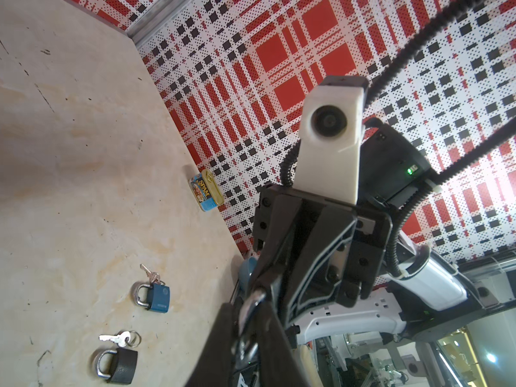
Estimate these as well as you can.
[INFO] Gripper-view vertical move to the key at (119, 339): down
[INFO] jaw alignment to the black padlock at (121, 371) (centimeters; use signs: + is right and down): [-14.4, 20.5]
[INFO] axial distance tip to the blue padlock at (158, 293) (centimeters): 18.0
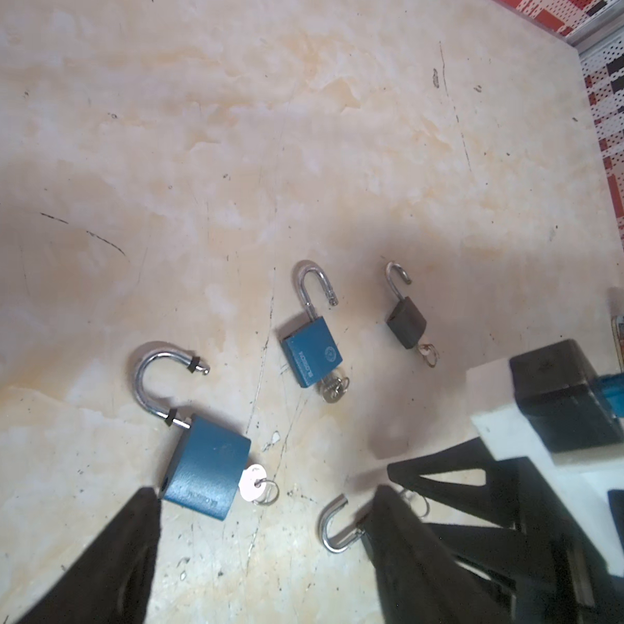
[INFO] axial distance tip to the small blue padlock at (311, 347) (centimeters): 14.3
